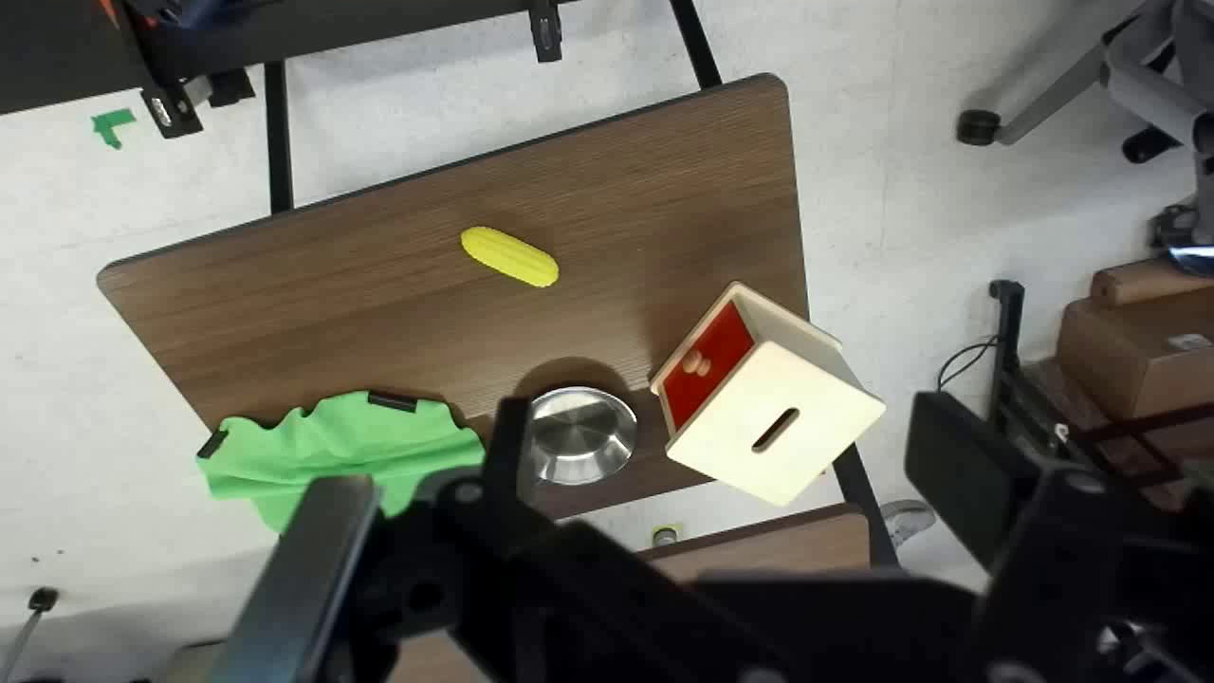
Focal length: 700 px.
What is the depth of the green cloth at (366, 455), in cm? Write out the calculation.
True size ≈ 30.1 cm
Edges: (209, 486), (475, 434)
Size in pixels = √((475 - 209)² + (486 - 434)²) = 271 px
Distance = focal length × true size / size in pixels = 700 × 30.1 / 271 = 77.7 cm
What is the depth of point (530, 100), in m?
1.19
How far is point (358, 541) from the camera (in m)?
0.10
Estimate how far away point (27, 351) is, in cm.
138.7
